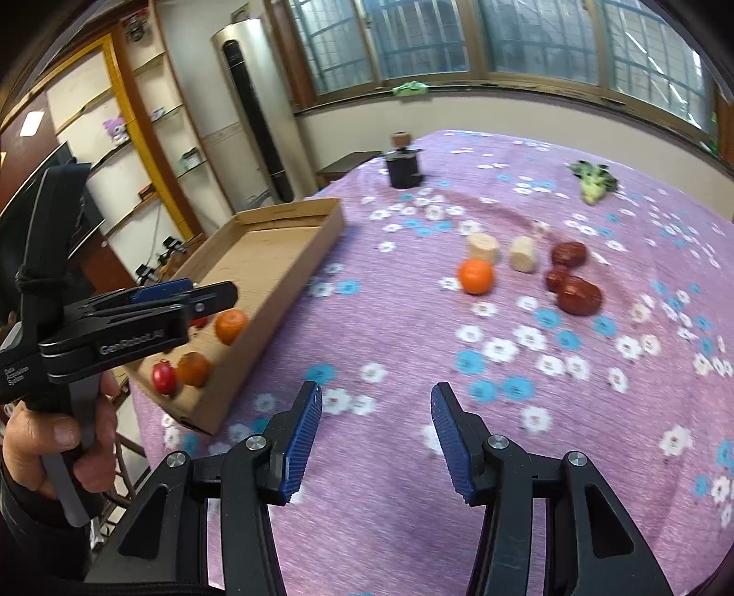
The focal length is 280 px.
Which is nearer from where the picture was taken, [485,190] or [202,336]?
[202,336]

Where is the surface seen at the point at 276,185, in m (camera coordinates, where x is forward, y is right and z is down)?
(1.767, -0.689, -0.920)

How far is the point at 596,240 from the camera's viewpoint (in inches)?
9.89

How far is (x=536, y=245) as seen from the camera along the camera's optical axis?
0.27 meters

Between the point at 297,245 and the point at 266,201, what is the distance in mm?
2077

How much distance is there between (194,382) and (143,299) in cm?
8.9

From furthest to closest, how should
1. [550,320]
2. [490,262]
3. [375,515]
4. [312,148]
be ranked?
[312,148]
[490,262]
[550,320]
[375,515]

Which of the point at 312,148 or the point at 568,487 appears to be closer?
the point at 568,487

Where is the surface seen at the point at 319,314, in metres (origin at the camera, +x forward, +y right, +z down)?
(0.269, -0.053, -0.001)

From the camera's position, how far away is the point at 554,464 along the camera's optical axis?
6.6cm

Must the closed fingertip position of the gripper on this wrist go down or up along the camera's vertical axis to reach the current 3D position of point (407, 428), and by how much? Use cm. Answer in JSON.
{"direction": "down", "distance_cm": 3.8}

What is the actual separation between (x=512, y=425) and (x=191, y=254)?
1975 mm

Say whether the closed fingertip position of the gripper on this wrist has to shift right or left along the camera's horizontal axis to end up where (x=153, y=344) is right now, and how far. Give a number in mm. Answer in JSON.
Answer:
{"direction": "left", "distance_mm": 104}

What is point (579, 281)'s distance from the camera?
191mm

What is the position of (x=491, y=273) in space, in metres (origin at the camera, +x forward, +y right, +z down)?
(0.229, 0.102, -0.037)

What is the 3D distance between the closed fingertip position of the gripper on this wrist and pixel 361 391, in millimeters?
77

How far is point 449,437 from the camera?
0.09 meters

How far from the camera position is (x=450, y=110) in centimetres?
110.3

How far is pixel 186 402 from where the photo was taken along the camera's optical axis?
0.704 ft

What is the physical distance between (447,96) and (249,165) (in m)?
1.53

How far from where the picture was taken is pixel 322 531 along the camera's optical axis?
0.14 meters

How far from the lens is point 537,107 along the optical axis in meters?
0.82

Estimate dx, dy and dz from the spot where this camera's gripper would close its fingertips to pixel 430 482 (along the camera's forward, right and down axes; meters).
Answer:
(0.018, 0.033, 0.065)

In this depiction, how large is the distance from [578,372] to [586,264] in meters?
0.13

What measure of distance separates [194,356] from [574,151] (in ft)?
2.60

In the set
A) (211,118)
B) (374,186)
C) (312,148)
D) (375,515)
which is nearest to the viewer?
(375,515)

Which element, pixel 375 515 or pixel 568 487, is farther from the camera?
pixel 375 515
